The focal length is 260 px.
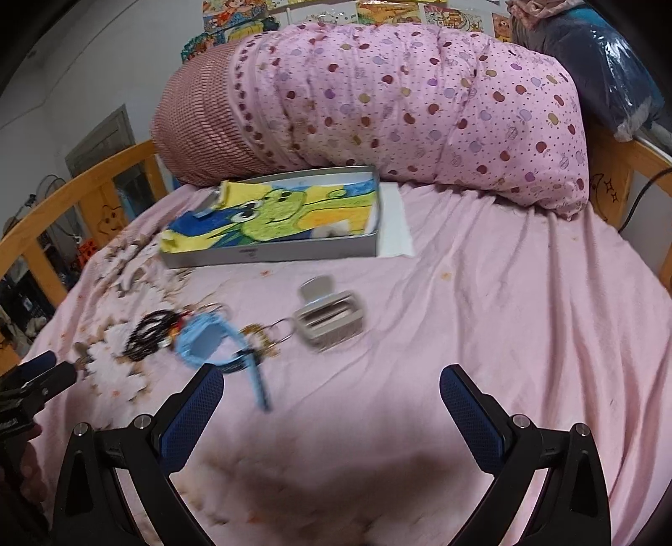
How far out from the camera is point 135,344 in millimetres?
246

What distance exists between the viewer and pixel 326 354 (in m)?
0.219

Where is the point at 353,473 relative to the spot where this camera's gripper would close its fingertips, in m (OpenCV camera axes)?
(0.013, 0.084, 0.011)

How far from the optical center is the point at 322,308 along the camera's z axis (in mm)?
230

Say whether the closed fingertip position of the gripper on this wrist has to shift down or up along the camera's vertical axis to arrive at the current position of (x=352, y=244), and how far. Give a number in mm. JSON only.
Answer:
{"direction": "up", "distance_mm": 92}

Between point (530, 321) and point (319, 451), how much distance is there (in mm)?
224

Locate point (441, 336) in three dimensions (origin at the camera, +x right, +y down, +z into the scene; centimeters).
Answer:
(9.6, 3.9, 21.1)

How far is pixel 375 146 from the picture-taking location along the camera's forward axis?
402mm

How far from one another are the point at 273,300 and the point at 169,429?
219mm

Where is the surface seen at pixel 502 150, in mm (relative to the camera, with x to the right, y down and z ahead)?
(269, -223, 294)

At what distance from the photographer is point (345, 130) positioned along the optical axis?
0.395m

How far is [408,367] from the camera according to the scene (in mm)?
196

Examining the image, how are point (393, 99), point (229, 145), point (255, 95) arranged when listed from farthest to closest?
point (229, 145) → point (255, 95) → point (393, 99)

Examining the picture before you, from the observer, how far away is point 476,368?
17.7 cm

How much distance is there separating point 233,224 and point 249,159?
18.8 centimetres

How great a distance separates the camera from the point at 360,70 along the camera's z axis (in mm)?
312

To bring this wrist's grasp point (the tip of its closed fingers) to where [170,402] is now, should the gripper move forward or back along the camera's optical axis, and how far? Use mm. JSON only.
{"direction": "back", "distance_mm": 55}

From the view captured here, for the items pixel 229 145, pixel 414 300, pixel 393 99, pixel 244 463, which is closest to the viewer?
pixel 244 463

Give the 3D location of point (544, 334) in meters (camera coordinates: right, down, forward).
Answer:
(0.205, 0.041, 0.183)

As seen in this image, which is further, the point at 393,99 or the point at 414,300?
the point at 393,99

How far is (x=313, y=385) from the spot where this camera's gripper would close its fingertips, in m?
0.080

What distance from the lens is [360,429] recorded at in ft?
0.540

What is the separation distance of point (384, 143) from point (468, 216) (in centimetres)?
19.0

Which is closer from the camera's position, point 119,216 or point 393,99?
point 393,99

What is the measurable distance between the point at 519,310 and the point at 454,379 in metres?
0.179

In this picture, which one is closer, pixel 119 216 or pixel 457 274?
pixel 457 274

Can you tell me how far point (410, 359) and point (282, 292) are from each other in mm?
156
